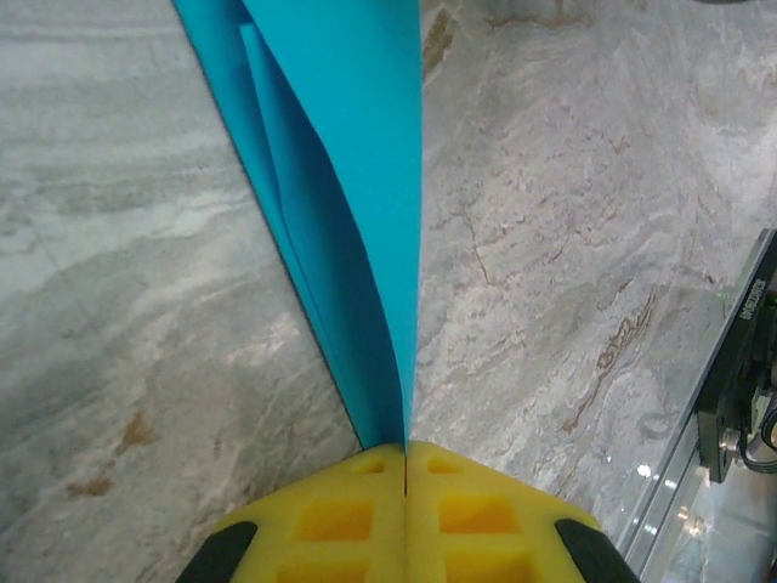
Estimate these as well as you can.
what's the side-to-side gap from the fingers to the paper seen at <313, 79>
0.5 in left.
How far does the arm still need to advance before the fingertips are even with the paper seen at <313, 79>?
0.4 in.
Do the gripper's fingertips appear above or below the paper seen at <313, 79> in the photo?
Below.
